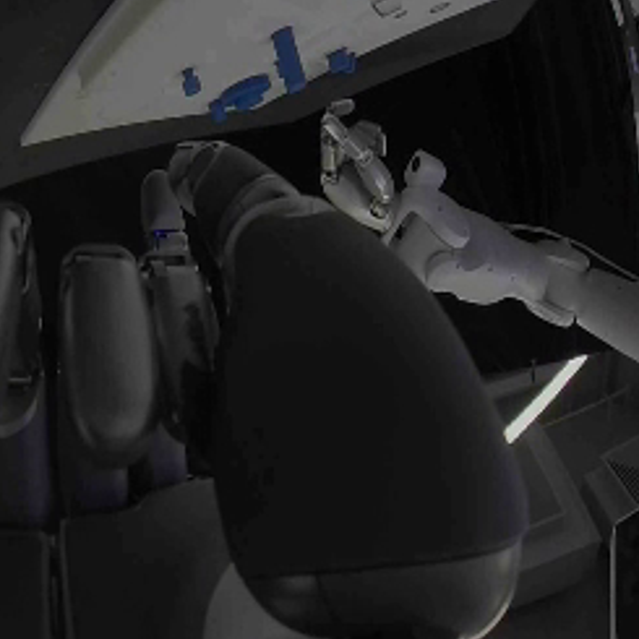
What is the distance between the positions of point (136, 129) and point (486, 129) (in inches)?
51.78

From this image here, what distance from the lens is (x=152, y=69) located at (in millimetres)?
174

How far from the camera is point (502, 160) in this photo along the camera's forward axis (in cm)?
127.7

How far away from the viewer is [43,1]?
0.087m

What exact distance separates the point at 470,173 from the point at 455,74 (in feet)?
1.009

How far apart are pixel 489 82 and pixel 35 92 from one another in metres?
1.446

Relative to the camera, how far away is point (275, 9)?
17.7 cm

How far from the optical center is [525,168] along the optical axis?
1.258 meters

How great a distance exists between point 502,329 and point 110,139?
5.842ft

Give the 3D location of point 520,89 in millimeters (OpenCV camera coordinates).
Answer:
(803, -658, 1143)

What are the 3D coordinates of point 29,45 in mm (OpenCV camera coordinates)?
(-134, -105, 107)

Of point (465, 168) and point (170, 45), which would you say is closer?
point (170, 45)

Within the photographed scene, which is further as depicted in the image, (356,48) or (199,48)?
(356,48)

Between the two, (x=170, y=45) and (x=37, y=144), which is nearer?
(x=170, y=45)

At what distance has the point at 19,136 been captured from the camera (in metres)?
0.187

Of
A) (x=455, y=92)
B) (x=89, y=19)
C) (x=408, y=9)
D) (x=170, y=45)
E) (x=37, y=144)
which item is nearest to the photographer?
(x=89, y=19)

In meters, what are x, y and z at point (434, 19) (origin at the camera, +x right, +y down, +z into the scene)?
(0.146, -0.266, 0.341)

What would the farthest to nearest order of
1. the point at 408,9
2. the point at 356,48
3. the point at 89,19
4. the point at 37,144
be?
1. the point at 356,48
2. the point at 408,9
3. the point at 37,144
4. the point at 89,19

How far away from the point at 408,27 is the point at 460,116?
104.3 cm

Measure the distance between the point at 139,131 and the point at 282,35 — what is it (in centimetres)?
25.0

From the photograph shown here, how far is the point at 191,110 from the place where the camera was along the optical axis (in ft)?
1.137

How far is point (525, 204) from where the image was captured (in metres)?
1.325

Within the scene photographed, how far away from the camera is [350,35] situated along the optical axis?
303mm
